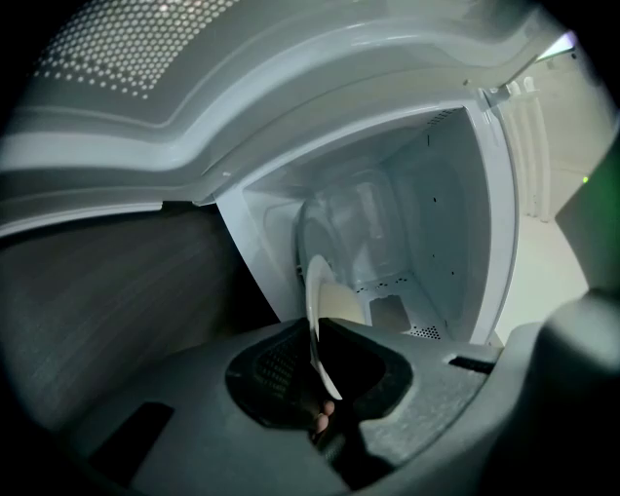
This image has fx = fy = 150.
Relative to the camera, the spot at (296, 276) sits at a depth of 158mm.
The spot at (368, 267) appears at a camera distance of 394mm.
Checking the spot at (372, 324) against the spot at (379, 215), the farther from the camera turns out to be the spot at (379, 215).
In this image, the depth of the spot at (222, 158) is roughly 67mm.
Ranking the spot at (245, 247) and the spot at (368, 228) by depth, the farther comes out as the spot at (368, 228).
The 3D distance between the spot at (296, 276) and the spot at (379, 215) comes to 280mm.
